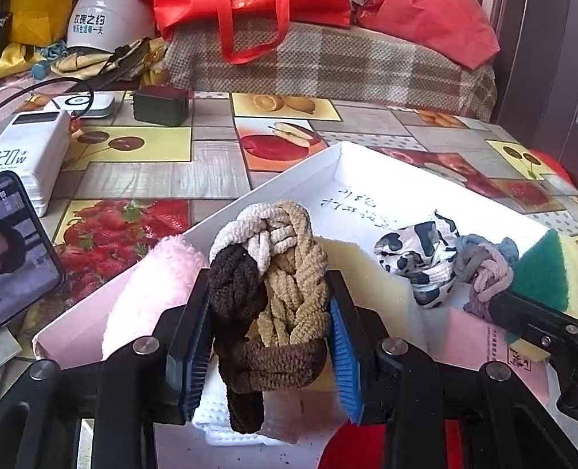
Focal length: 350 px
sensor-to-point 532,312 distance	12.7 cm
the white tray at pixel 393,170 z distance from camera	31.0 cm
point 106,15/point 379,3 closer to camera	point 106,15
greater camera distance (point 213,109, point 18,191)	point 213,109
point 561,119 distance to camera	68.6 cm
measured distance point 379,3 to the white tray at pixel 393,170	57.1 cm
range to point 518,123	74.4 cm
